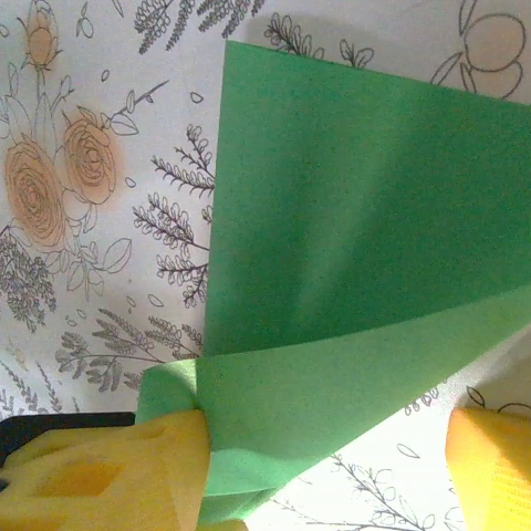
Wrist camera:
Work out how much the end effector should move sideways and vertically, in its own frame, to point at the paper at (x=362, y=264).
It's 0.007 meters to the right and 0.034 meters up in the gripper's frame.

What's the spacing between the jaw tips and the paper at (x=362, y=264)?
Around 0.036 meters to the paper at (x=362, y=264).

